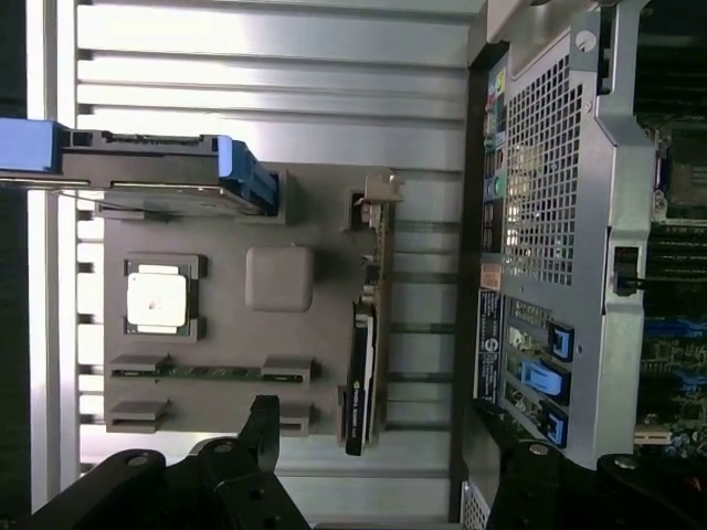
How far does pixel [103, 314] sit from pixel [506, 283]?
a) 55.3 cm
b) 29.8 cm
b
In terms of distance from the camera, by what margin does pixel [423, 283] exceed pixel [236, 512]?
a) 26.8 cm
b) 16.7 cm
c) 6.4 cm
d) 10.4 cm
a
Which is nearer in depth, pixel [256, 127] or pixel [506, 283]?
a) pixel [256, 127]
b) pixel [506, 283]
b
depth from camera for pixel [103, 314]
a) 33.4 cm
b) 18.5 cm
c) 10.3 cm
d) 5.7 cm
a
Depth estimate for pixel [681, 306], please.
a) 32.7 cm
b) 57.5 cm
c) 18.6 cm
a
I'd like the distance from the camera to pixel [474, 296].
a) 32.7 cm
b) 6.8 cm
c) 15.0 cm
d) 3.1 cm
a
